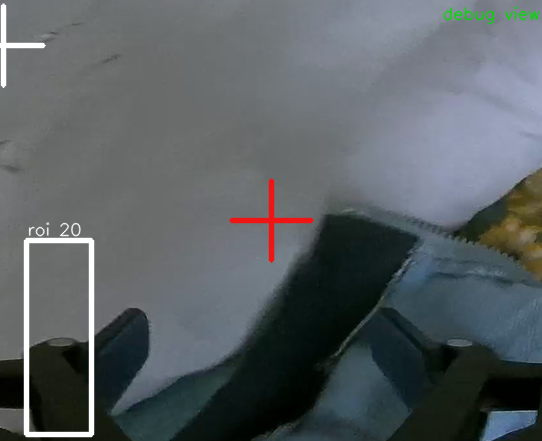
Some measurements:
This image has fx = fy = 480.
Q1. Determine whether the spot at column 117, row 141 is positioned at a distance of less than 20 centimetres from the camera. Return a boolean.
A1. false

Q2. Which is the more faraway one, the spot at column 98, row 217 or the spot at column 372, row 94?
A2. the spot at column 98, row 217

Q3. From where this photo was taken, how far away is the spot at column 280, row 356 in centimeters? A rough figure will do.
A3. 21 centimetres

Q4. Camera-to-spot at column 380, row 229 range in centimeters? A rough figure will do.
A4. 20 centimetres

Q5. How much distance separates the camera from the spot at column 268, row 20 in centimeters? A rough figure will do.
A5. 28 centimetres

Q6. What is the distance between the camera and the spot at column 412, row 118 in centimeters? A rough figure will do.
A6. 21 centimetres

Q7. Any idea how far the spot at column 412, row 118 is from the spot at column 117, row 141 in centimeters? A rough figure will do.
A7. 18 centimetres

